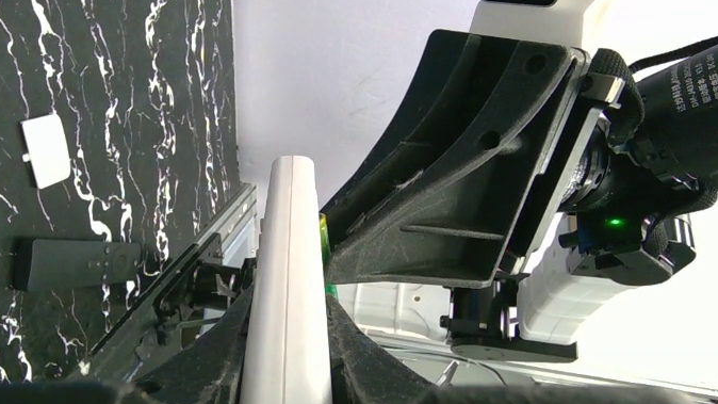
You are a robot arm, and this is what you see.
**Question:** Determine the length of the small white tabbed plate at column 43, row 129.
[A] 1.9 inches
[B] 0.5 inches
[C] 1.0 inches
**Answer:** A

